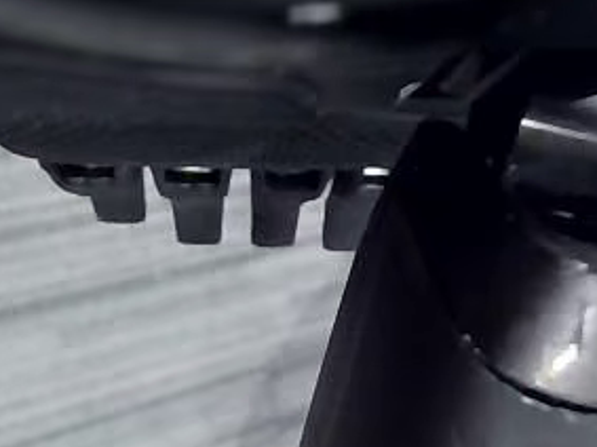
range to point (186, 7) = 4.9 cm
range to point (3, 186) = 56.9 cm
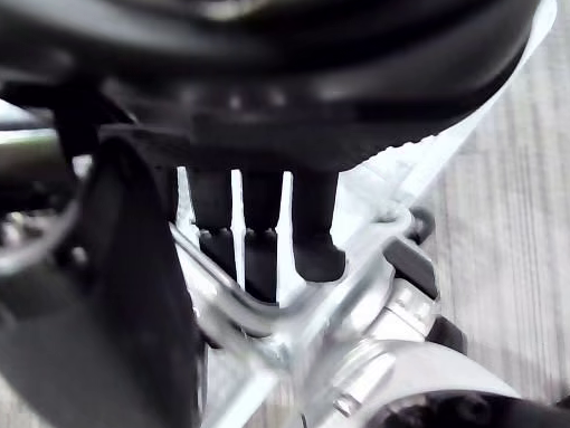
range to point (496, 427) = 10.8 cm
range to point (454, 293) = 58.2 cm
